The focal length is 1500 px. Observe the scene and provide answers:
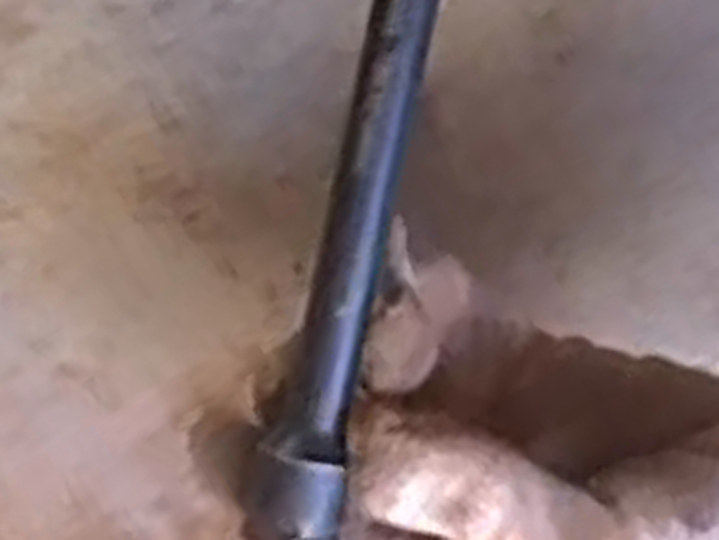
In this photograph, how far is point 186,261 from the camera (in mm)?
486

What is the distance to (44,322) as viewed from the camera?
47.4cm

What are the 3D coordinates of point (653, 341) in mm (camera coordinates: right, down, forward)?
(92, 23, 509)

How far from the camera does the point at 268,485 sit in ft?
1.259

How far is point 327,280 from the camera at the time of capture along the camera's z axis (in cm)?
38.6

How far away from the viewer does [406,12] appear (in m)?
0.378

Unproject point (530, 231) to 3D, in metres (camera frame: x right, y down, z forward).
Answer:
(0.054, -0.012, 0.510)

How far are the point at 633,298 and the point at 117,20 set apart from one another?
0.633ft

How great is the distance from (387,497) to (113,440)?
0.389 feet

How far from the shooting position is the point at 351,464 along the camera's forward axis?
0.386 meters

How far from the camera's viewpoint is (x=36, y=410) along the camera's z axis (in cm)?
46.6

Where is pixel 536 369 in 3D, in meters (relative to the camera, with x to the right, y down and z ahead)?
(0.046, 0.027, 0.423)

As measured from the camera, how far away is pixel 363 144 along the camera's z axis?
382mm

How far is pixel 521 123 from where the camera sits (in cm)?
51.3
